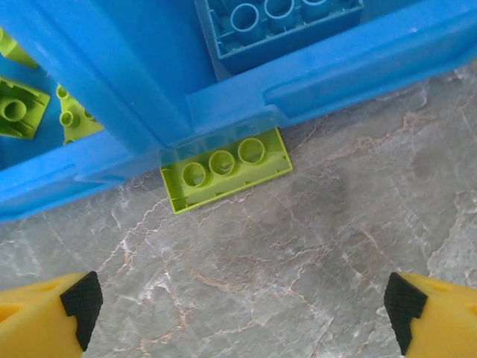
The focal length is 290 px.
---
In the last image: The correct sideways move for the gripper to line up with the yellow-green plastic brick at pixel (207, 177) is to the left.
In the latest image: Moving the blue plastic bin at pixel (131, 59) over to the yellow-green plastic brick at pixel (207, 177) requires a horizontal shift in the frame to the right.
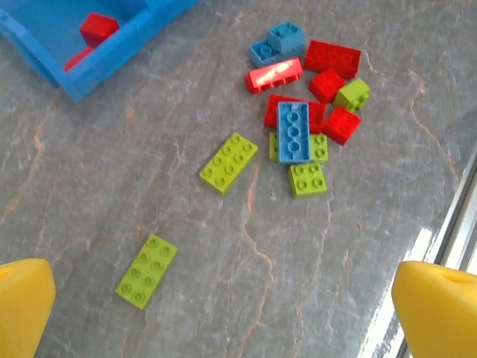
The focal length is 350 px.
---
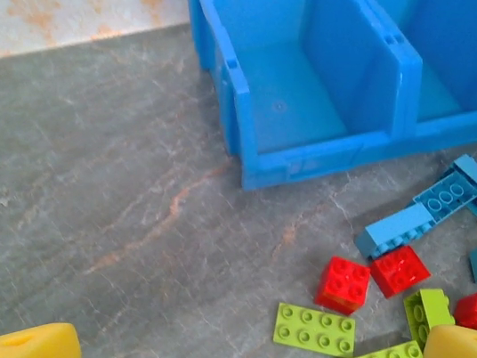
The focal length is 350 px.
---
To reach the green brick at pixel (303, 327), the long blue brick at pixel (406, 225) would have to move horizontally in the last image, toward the left.
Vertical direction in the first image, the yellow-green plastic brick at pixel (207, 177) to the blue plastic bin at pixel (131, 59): up.
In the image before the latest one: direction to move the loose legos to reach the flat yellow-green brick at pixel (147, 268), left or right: left
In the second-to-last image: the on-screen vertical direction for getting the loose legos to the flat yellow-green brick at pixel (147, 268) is down
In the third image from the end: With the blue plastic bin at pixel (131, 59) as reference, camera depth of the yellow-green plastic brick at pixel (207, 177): farther.
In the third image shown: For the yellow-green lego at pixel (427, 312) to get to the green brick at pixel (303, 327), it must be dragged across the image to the left.
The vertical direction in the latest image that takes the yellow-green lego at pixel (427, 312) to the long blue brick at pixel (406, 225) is up.
